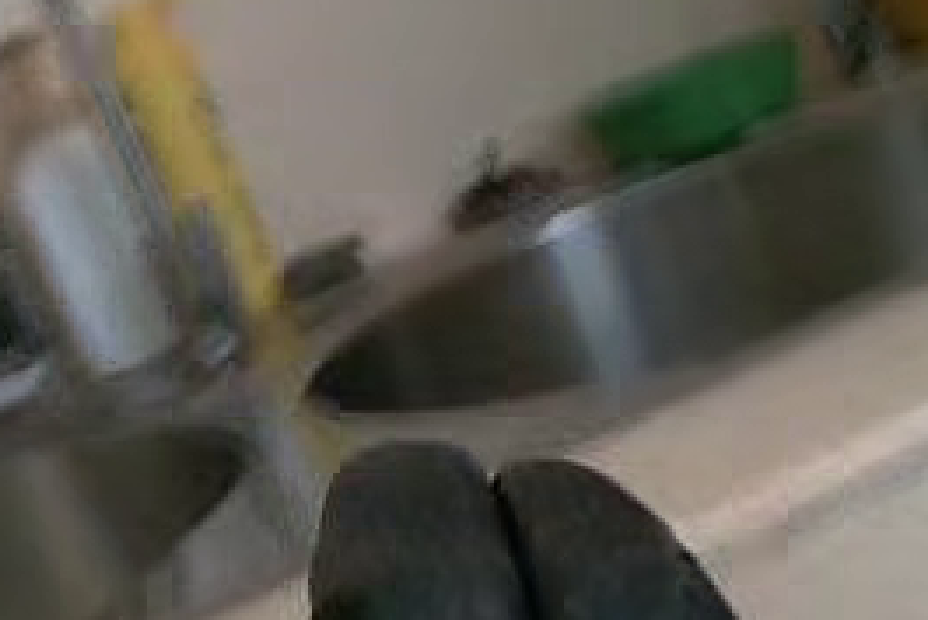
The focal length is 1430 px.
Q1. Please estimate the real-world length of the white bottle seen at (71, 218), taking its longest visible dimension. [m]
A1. 0.187

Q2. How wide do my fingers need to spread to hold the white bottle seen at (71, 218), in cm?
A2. 6.6

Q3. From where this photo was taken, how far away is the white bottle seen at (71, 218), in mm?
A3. 763

